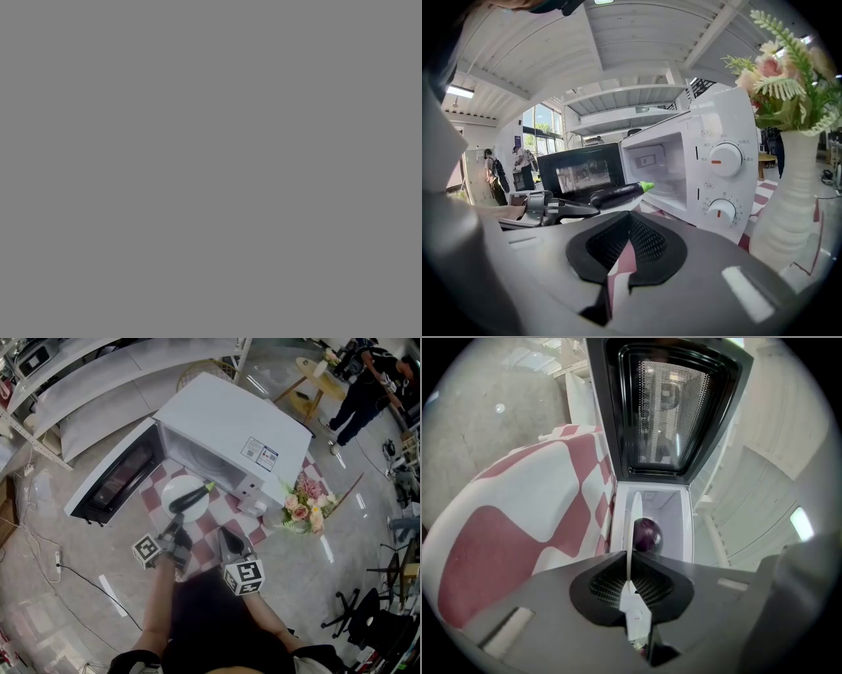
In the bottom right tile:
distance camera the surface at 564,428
The depth is 30.1 cm.
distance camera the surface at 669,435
The depth is 17.3 cm.
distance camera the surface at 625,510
The depth is 29.3 cm.
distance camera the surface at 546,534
The depth is 7.6 cm.
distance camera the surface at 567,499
The depth is 10.8 cm.
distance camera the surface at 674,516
The depth is 33.4 cm.
